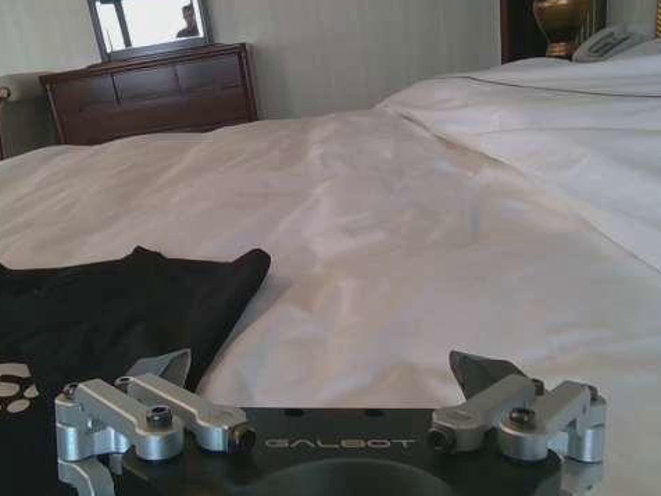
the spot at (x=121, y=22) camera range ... 325.2cm
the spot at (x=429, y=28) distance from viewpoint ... 342.7cm
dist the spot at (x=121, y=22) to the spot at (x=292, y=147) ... 275.3cm
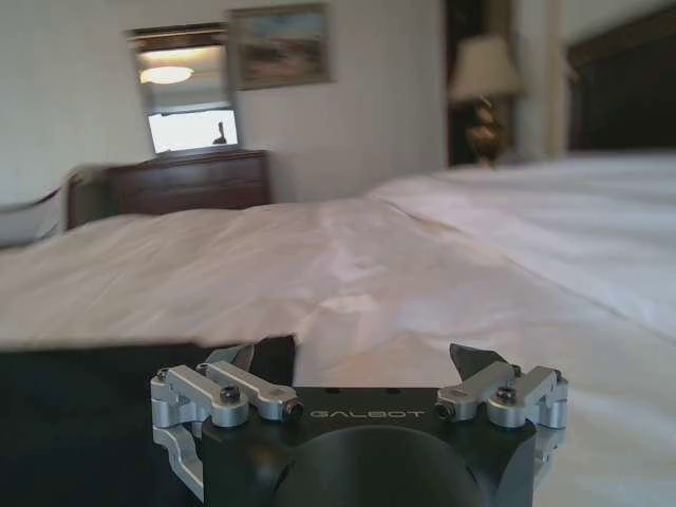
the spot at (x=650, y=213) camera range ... 46.3cm
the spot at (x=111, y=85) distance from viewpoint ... 333.3cm
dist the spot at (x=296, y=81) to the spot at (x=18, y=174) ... 244.5cm
